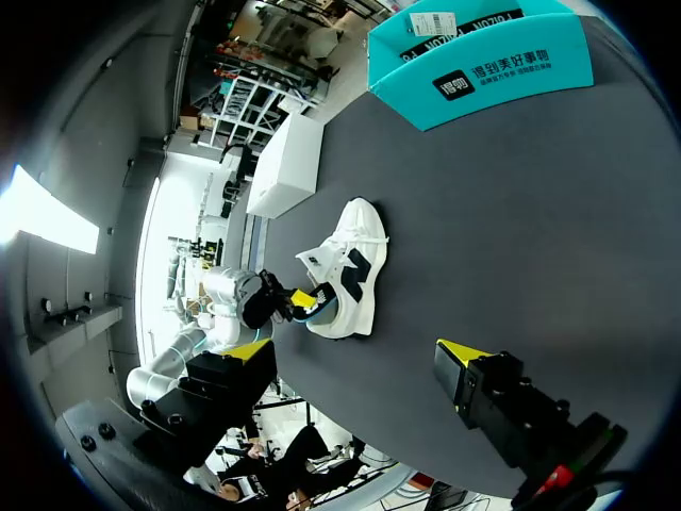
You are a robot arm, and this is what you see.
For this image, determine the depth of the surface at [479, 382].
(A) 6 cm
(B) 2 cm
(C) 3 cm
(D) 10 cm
A
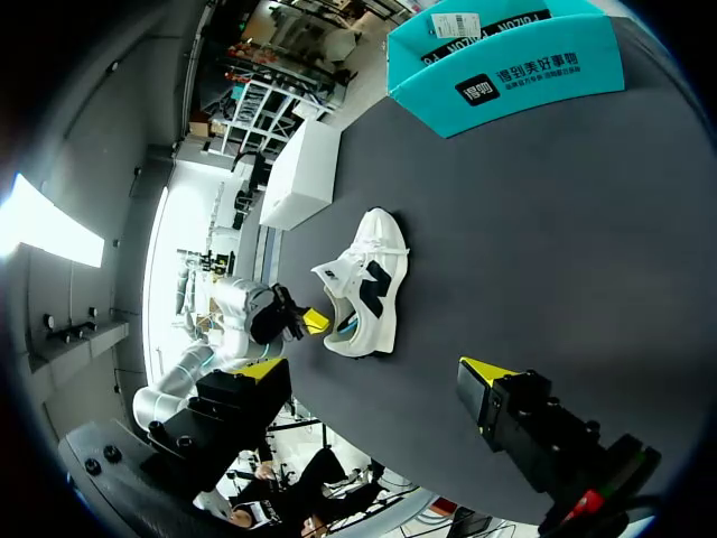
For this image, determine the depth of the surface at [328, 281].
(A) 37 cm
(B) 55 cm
A
